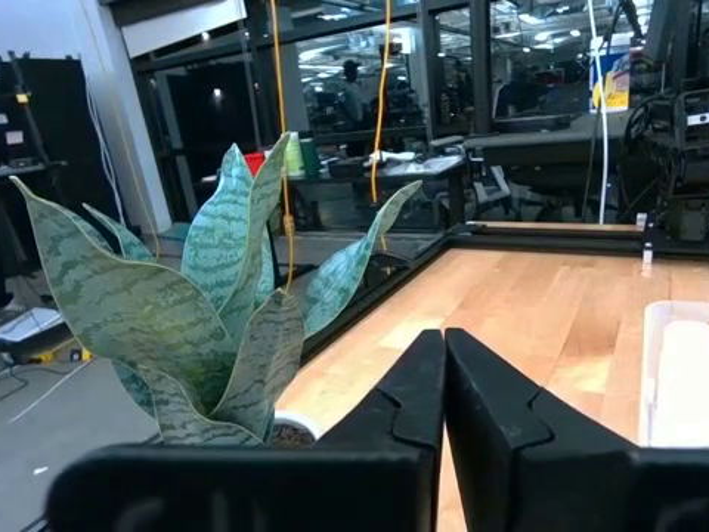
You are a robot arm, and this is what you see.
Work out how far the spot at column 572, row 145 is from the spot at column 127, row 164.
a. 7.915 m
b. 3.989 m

b. 3.989 m

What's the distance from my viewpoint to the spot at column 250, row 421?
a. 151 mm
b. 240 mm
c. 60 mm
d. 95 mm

b. 240 mm

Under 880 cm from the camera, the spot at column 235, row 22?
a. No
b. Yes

b. Yes

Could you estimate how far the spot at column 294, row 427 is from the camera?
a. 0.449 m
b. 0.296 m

b. 0.296 m

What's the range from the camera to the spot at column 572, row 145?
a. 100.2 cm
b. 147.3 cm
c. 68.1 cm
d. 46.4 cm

a. 100.2 cm

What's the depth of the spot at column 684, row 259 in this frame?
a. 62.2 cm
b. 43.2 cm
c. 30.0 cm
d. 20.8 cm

a. 62.2 cm

